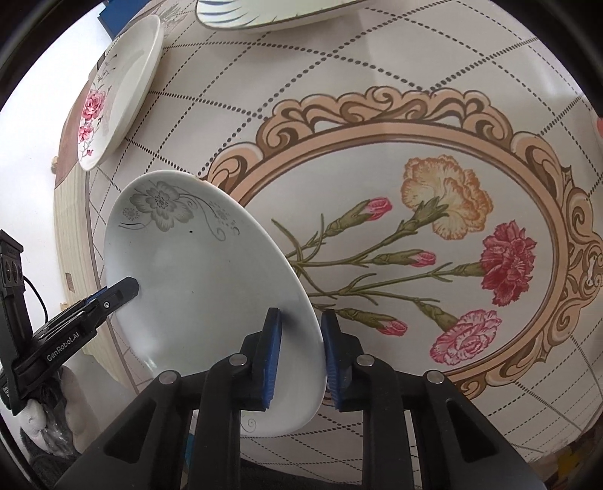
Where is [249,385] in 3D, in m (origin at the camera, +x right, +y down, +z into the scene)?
(-0.016, 0.042, 0.066)

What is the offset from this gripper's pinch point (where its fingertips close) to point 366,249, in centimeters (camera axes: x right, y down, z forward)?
(3.7, -4.0, 0.2)

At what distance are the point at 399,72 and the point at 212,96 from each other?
0.459 feet

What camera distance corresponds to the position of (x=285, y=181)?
0.14 meters

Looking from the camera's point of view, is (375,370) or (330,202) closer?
(375,370)

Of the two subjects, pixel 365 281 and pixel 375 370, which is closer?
pixel 375 370

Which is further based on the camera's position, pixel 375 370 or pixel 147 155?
pixel 147 155

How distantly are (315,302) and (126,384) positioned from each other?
0.50 meters

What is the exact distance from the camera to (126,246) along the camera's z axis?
152 mm

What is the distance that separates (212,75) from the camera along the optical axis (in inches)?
5.53

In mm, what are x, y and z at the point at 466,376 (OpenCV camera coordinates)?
(122, 88, 120)

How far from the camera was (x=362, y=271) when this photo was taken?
0.440 feet

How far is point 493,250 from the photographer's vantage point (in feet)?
0.34

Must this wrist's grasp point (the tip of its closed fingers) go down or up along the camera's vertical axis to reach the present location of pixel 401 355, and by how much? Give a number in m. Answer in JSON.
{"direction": "down", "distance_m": 0.030}

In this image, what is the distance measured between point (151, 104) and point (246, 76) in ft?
0.41

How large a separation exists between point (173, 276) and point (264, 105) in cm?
13.9

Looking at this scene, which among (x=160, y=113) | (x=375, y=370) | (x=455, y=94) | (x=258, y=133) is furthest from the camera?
(x=160, y=113)

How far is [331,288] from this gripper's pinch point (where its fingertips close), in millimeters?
28

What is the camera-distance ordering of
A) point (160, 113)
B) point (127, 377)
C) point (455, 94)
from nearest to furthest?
point (455, 94)
point (160, 113)
point (127, 377)

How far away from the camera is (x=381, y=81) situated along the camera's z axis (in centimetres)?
10.5

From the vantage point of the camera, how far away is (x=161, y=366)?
0.590ft

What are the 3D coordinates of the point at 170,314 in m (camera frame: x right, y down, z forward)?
(-0.109, 0.048, 0.168)

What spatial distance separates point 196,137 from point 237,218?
10.8 cm

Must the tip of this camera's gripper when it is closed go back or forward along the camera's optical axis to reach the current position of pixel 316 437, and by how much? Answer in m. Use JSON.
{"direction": "forward", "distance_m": 0.048}

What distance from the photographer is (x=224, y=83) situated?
13.9 centimetres

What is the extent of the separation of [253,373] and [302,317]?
0.04 metres

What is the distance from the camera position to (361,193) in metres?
0.12
